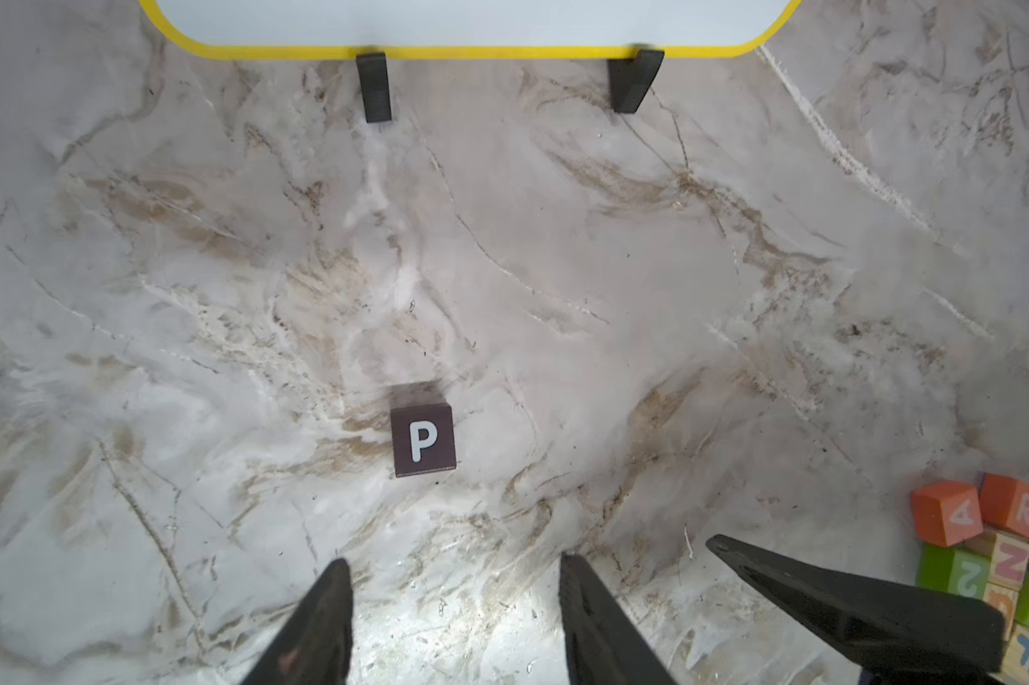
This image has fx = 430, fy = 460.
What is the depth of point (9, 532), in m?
0.188
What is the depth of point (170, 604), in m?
0.199
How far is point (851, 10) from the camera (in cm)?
26.6
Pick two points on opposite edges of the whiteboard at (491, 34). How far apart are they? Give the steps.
Physical size ≈ 29.1 cm
Edges: (165, 34), (773, 34)
Size in pixels = 773 - 165 = 608 px
